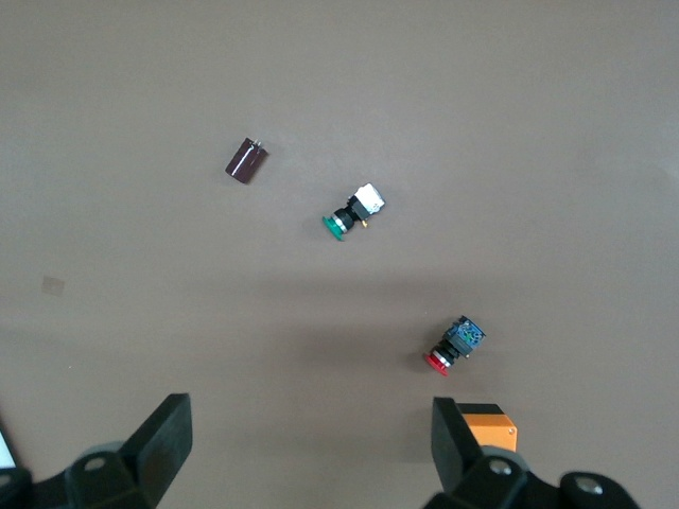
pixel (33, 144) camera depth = 53.9 centimetres.
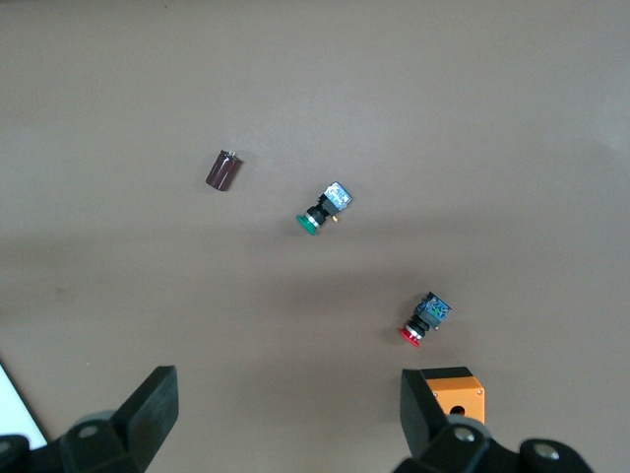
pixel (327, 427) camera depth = 61.1 centimetres.
